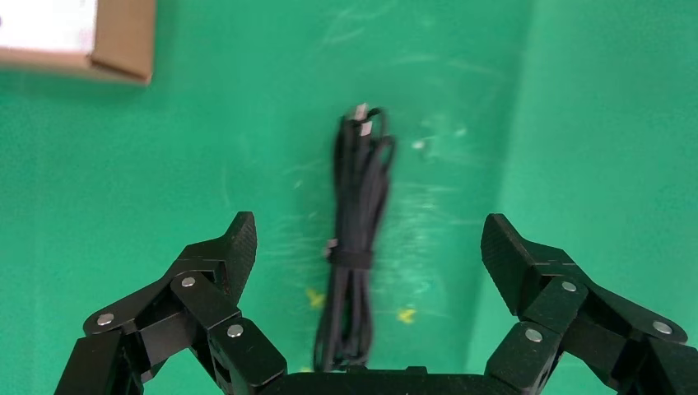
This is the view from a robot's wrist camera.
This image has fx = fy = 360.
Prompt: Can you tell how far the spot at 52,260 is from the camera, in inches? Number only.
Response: 10.8

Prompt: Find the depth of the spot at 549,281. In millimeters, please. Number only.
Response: 111

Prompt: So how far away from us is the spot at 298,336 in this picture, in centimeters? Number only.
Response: 26.6

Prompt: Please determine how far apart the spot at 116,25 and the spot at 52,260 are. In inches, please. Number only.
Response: 7.2

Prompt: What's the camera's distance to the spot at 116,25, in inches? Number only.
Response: 8.8

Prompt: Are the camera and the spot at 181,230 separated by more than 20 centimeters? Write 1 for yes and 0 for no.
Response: 1

